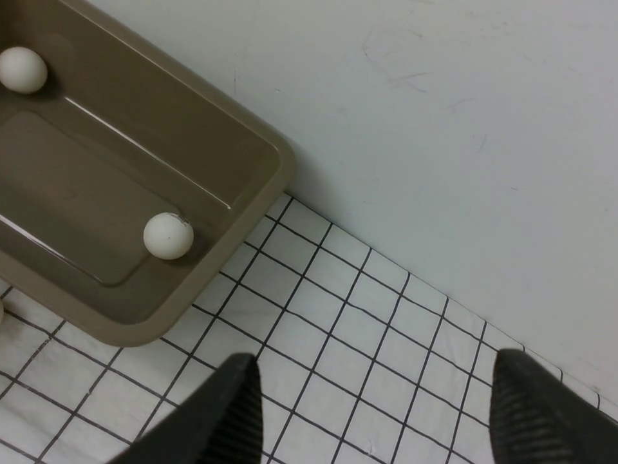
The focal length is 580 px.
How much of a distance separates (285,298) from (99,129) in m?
0.24

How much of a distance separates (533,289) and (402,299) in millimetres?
125

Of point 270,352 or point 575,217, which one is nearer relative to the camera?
point 575,217

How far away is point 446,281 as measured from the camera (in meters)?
0.58

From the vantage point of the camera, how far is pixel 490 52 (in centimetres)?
39.6

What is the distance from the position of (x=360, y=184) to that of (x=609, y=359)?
0.30m

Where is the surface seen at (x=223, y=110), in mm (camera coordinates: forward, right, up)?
(510, -73, 104)

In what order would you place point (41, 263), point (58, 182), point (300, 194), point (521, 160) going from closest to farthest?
point (521, 160) → point (41, 263) → point (58, 182) → point (300, 194)

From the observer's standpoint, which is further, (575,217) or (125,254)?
(125,254)

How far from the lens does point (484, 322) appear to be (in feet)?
1.94

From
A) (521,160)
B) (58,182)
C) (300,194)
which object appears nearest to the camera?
(521,160)

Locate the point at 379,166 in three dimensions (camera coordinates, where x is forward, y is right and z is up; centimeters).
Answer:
(51.6, 6.3, 5.8)

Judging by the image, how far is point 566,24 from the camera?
14.14 inches

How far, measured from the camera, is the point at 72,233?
1.661 feet

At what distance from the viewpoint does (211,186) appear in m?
0.57

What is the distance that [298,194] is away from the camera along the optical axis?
596 millimetres

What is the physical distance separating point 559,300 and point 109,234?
1.332 ft

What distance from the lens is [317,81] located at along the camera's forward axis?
19.10 inches

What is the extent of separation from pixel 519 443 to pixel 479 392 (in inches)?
18.92

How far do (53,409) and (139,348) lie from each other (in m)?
0.07

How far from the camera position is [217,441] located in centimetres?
8.9

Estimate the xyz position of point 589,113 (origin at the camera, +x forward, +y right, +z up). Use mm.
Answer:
(390, 193, 82)
